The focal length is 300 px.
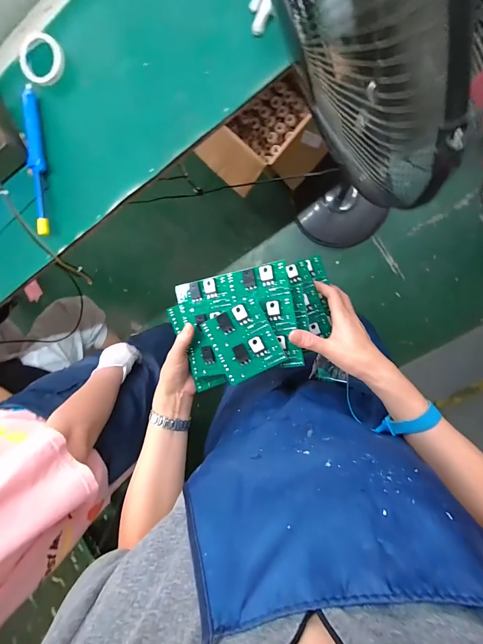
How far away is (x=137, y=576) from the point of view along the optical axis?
0.743ft

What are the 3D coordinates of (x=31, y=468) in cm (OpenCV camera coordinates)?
(-27.0, 18.8, 39.2)

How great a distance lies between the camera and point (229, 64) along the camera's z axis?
589mm

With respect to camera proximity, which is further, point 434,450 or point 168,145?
point 168,145

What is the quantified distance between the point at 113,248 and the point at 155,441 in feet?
4.231

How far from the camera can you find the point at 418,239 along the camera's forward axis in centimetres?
128.0

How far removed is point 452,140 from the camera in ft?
0.723

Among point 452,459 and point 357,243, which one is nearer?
point 452,459

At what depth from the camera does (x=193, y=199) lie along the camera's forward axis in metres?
1.371

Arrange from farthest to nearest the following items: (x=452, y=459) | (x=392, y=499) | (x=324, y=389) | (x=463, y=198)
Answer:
(x=463, y=198) > (x=324, y=389) > (x=452, y=459) > (x=392, y=499)

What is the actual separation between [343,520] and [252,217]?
1.286 m

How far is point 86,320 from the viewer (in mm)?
1216

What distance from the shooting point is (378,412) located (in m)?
0.412

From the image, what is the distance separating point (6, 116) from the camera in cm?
68.3

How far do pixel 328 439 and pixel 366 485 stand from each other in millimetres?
72

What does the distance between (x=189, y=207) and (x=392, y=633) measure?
1.452 m

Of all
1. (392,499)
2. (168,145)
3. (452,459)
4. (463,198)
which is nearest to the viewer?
(392,499)

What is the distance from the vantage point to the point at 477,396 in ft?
4.806

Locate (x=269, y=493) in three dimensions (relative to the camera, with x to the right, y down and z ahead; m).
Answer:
(0.023, 0.138, 0.246)

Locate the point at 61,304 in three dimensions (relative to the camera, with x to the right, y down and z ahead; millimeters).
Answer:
(-686, -68, 1162)

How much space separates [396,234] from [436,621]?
1.363 m

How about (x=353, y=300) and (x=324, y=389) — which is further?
(x=353, y=300)

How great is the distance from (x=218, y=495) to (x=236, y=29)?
0.769 meters
